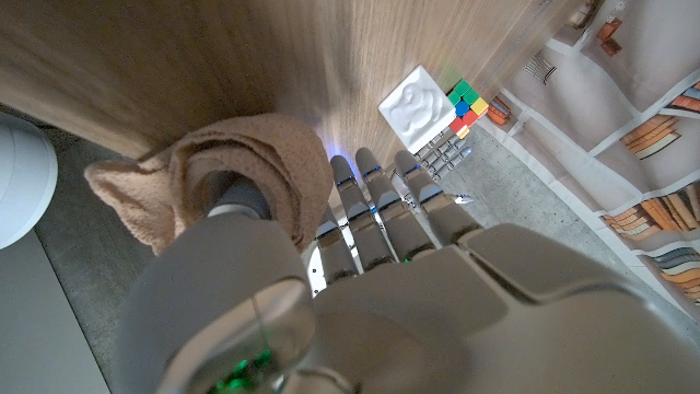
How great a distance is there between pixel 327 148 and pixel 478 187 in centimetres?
86.1

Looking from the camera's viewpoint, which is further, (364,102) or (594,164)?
(594,164)

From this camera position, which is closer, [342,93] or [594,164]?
[342,93]

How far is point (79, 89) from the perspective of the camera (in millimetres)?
79

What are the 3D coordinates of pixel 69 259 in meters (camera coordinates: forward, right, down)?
(0.870, -0.979, 0.188)

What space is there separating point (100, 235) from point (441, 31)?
1.205 m

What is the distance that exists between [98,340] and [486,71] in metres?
1.334

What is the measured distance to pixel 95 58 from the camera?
0.248 ft

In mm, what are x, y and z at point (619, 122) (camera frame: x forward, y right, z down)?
(582, 654, -176)

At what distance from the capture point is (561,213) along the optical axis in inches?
35.33

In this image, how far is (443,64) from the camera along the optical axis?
0.268 meters

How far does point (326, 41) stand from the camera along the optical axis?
5.15 inches

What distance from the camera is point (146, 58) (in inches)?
3.31

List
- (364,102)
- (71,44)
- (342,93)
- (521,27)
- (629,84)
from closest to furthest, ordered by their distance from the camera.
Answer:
1. (71,44)
2. (342,93)
3. (364,102)
4. (521,27)
5. (629,84)

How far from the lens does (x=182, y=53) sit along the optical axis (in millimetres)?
90

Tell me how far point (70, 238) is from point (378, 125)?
1.199 meters

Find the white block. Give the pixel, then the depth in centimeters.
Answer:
(418, 104), 23.0 centimeters

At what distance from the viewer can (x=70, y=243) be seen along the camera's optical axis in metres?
0.876
